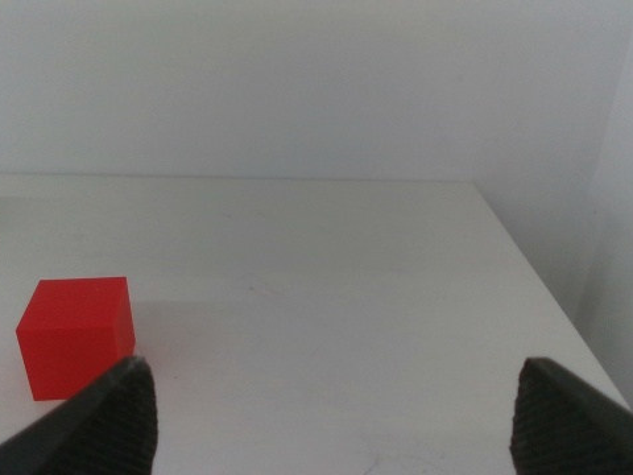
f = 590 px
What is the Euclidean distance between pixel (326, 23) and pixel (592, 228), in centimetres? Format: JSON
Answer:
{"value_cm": 38.1}
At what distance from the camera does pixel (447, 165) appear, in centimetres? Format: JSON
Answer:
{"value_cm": 67.4}
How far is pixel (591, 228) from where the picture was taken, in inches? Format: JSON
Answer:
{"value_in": 27.5}
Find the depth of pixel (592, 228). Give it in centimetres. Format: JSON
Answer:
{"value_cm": 69.5}
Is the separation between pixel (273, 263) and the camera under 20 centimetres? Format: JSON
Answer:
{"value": false}
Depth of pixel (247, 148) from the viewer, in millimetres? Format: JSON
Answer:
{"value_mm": 645}
